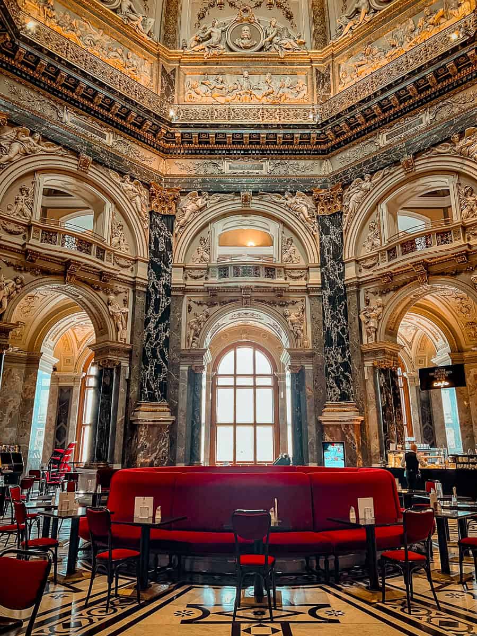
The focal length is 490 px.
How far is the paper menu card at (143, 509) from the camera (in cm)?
628.5
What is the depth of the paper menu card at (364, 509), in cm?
620.7
